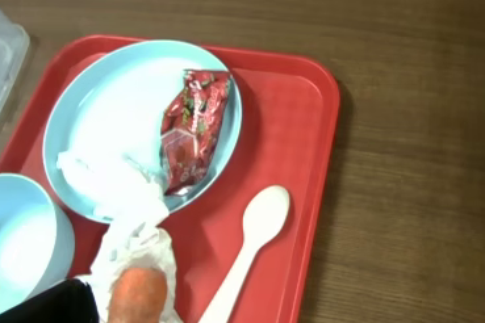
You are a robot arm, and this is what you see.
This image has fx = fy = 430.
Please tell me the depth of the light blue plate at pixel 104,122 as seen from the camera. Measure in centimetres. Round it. 41 centimetres.
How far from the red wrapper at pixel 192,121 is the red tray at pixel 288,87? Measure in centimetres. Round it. 9 centimetres.
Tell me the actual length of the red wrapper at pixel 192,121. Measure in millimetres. 112 millimetres.
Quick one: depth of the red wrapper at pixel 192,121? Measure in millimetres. 376 millimetres.
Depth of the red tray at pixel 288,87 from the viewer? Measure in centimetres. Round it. 40 centimetres.
